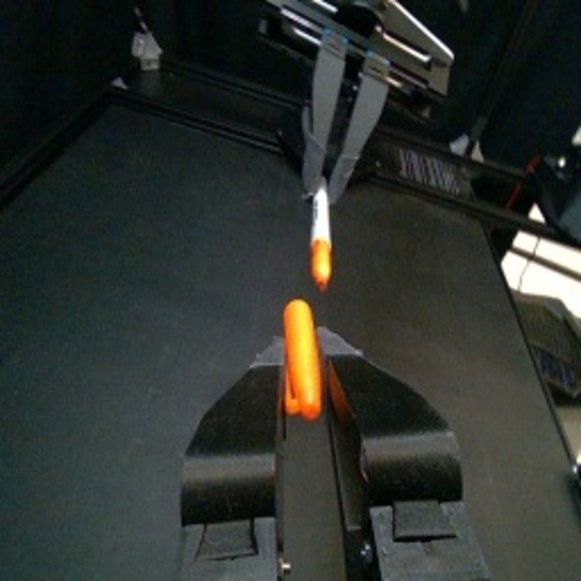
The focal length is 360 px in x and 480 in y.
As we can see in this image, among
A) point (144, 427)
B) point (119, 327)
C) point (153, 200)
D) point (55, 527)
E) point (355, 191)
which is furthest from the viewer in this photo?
point (355, 191)

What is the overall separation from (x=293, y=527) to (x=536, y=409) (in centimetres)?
34.0

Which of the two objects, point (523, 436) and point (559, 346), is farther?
point (559, 346)

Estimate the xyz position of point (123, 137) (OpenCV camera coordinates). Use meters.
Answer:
(-0.290, -0.206, 0.615)

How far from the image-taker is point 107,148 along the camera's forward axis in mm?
587

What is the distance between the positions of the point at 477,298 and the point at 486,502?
0.858 ft

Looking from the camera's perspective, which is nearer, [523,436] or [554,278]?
[523,436]

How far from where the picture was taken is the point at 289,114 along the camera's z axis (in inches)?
30.27

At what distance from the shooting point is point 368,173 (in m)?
0.674

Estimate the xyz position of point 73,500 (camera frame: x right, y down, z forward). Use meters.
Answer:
(-0.181, 0.129, 0.294)

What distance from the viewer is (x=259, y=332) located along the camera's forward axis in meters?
0.432

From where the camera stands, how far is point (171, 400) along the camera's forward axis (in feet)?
1.183

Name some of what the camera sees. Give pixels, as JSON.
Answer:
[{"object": "orange cap", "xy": [302, 359]}]

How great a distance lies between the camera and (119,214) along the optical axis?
1.643 feet

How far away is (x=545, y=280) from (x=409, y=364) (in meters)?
0.708

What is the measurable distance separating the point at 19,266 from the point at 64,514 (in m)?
0.247

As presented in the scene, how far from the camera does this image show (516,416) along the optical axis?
0.435 m

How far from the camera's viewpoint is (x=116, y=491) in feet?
0.997
